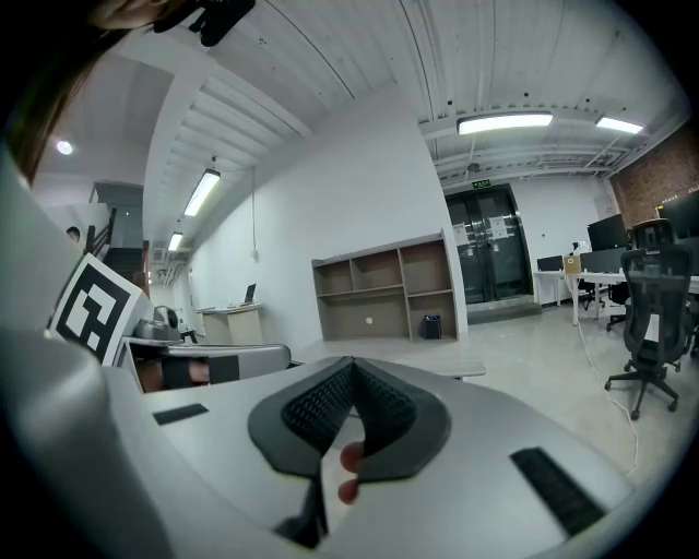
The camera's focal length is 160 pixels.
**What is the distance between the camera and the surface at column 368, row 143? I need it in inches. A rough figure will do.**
It's 43 in away.

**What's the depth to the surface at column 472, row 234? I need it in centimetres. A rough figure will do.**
About 297 cm from the camera.

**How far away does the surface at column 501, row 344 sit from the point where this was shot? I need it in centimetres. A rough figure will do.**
Maybe 167 cm.

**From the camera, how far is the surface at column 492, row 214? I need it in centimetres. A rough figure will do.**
Roughly 272 cm from the viewpoint.

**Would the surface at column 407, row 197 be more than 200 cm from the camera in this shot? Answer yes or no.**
No

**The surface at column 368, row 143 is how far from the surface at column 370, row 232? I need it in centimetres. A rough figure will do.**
It comes to 74 cm.

